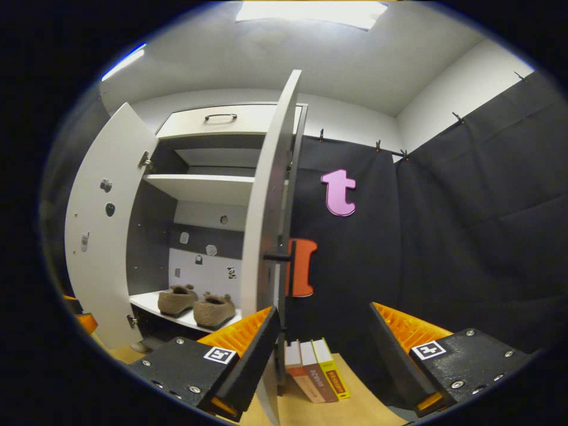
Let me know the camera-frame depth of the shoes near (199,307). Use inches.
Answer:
Roughly 14.4in.
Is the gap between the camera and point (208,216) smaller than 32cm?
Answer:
No
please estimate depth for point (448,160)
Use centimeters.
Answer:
Depth: 56.5cm.
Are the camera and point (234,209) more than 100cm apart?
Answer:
No
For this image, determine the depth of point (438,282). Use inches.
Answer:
I'd estimate 19.9in.
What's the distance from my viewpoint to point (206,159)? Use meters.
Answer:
Maybe 0.687m.
